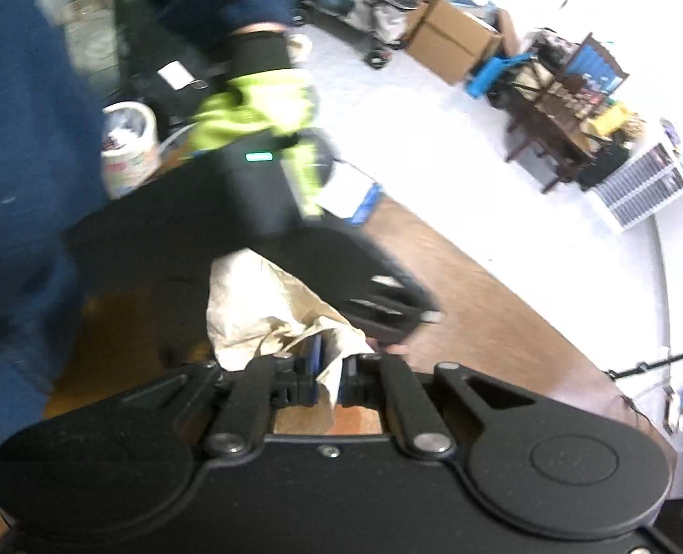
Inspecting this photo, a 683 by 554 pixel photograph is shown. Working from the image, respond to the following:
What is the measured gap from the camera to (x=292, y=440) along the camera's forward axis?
61mm

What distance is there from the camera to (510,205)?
1760 mm

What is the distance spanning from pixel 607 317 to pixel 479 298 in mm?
2084

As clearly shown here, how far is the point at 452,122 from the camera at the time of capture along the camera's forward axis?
1867 millimetres

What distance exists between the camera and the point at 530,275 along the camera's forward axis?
160.4 centimetres

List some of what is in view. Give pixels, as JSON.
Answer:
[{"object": "crumpled beige paper towel", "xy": [258, 310]}]

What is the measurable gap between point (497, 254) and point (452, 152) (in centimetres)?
60.8

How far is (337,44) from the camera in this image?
179.6cm

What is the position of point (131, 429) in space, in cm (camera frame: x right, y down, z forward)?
(-4.1, 3.0, 5.5)

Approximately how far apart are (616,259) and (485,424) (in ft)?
9.99

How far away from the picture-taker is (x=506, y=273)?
1.53 meters

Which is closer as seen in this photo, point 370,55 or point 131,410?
point 131,410

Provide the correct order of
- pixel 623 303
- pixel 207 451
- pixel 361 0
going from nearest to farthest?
1. pixel 207 451
2. pixel 361 0
3. pixel 623 303

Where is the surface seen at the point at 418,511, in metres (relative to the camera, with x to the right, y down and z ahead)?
(0.012, 0.035, 0.043)

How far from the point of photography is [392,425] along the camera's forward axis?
0.07 metres

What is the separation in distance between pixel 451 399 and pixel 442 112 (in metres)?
2.14

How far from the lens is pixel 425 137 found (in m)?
1.69

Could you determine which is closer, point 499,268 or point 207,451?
point 207,451
